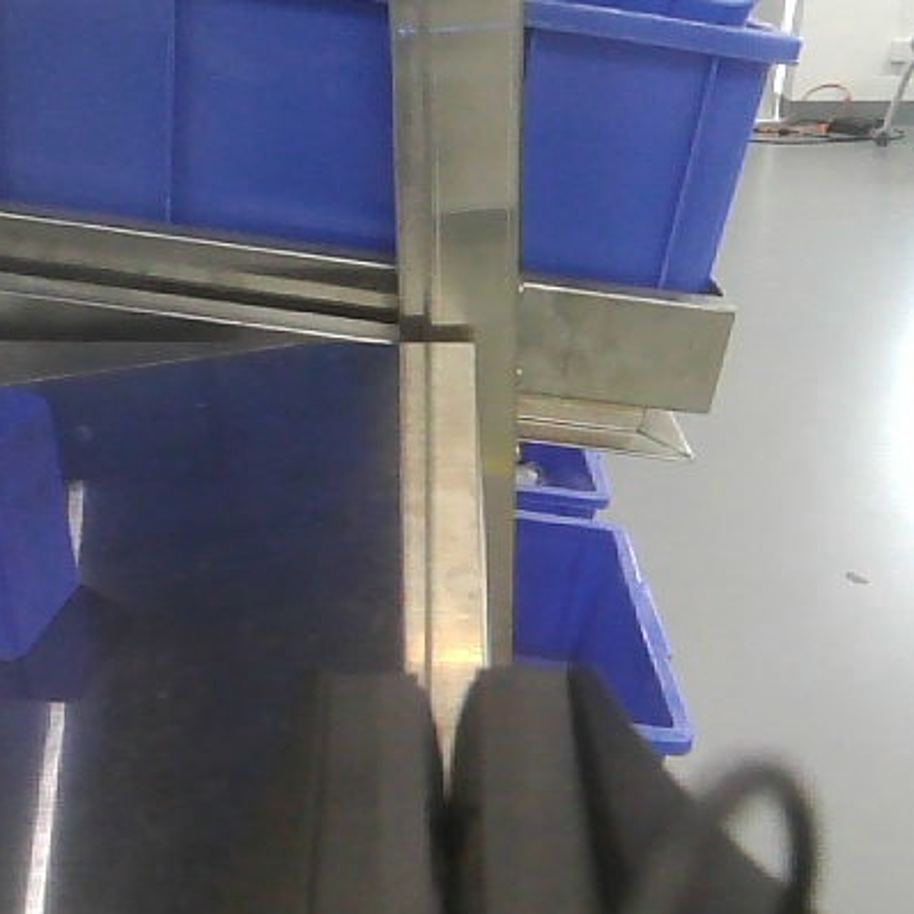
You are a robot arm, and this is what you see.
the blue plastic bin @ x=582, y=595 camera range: 123.3 cm
